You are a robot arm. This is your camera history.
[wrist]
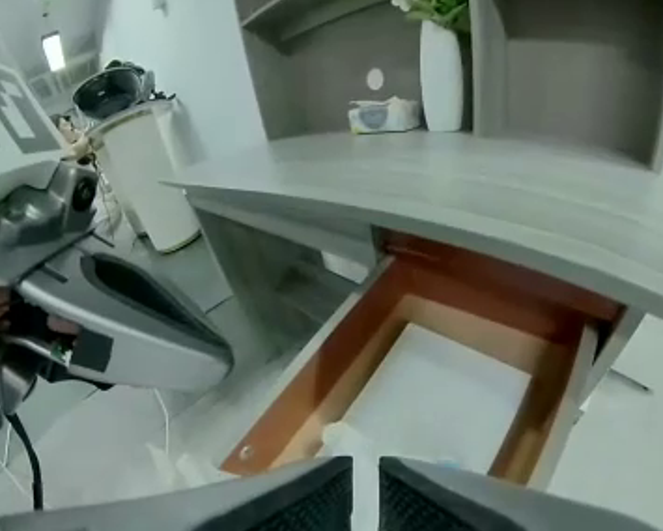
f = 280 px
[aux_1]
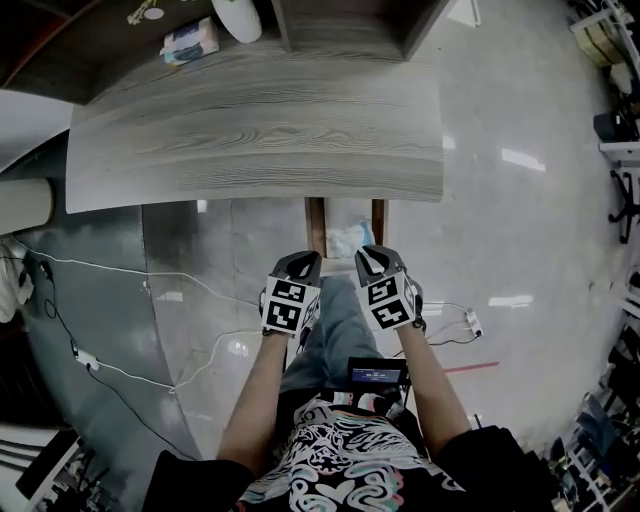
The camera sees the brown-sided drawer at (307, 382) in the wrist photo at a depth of 22 cm.
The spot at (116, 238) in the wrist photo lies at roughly 177 cm from the camera.
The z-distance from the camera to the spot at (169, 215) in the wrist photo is 150 cm.
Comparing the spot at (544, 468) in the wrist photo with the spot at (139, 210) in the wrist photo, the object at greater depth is the spot at (139, 210) in the wrist photo.
